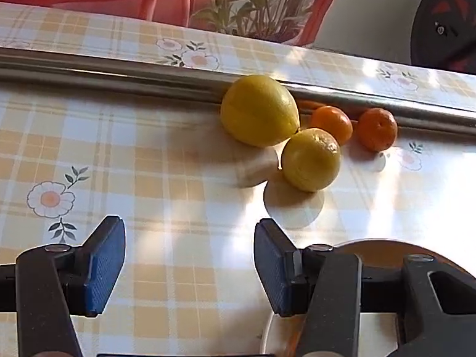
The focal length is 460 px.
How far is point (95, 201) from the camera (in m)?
0.296
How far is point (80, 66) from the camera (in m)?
0.372
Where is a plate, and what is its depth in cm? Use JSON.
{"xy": [274, 333], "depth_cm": 21.8}
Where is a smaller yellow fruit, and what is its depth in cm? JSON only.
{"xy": [311, 159], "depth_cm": 32.4}
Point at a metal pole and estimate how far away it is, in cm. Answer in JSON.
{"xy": [86, 71], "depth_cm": 37.2}
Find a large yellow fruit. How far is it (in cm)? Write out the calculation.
Location: (259, 110)
Endpoints: (222, 126), (293, 96)
Size in the image = sqrt((293 - 222)**2 + (126 - 96)**2) = 77 px
Physical size ~ 6.0 cm
Depth = focal length * physical size / size in the image = 460 * 6.0 / 77 = 35.8 cm
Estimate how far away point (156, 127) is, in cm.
36.9
